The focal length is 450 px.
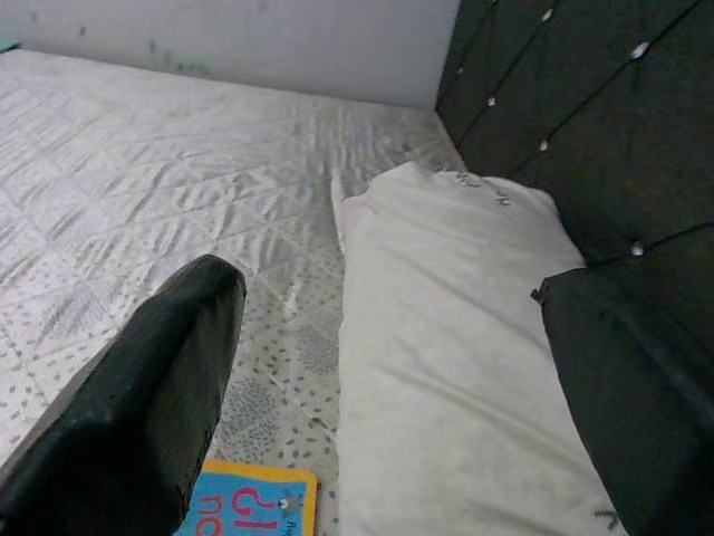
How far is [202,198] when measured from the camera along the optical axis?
81.0 cm

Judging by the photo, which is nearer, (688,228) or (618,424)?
(618,424)

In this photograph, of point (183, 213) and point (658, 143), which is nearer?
point (658, 143)

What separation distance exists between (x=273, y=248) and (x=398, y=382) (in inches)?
15.83

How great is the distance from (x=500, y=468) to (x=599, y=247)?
0.407 metres

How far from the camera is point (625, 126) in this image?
1.914 ft

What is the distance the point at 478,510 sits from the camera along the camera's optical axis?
0.314 meters

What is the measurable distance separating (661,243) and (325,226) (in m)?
0.502

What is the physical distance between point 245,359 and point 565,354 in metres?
0.493

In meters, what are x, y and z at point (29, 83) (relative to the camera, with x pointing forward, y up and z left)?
(1.104, 0.442, 0.805)

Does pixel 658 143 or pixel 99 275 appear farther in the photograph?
pixel 99 275

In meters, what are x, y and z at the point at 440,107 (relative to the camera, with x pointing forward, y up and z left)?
(1.356, 0.468, -0.245)

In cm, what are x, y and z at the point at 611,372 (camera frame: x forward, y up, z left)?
(7.6, -1.8, -4.3)

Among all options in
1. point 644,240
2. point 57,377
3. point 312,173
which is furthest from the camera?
point 312,173

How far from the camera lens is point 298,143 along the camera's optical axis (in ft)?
3.506

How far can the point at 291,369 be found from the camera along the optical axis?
54.7 cm

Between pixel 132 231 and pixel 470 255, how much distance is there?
0.517 metres

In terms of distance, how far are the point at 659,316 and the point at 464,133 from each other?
1.133 meters

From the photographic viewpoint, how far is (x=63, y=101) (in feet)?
3.440

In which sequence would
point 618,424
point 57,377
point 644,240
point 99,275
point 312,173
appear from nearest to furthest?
1. point 618,424
2. point 57,377
3. point 644,240
4. point 99,275
5. point 312,173

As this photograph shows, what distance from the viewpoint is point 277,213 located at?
2.669 feet

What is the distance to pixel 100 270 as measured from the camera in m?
0.618

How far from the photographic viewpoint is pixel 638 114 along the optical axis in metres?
0.563
